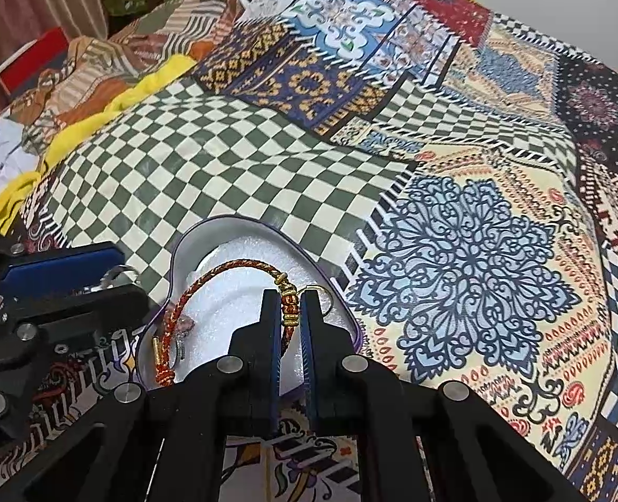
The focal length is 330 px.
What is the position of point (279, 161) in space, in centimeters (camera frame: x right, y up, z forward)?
(-2.0, 6.1, 21.7)

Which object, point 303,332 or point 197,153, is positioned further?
point 197,153

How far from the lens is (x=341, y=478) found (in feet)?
0.351

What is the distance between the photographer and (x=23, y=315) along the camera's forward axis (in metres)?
0.075

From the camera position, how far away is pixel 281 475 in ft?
0.369

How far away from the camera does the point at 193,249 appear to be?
0.526 ft

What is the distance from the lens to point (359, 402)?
0.075 m

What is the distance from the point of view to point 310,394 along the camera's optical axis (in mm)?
76

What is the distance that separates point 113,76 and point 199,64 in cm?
40.3

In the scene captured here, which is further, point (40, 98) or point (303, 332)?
point (40, 98)

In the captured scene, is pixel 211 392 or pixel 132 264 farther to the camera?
pixel 132 264

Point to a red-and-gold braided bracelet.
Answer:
(215, 275)

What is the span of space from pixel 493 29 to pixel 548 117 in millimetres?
248

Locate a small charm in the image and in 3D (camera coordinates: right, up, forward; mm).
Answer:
(183, 328), at (-60, -39, 149)

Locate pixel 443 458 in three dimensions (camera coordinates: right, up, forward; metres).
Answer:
(0.032, -0.048, 0.059)

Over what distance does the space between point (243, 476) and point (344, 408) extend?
0.080m

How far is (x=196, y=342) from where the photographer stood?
146mm

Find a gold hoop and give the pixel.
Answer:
(320, 294)

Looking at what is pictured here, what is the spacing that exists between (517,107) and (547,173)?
0.171 metres

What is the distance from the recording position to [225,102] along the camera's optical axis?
10.14 inches

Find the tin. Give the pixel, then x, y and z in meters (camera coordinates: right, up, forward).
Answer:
(210, 223), at (-0.050, 0.014, 0.161)
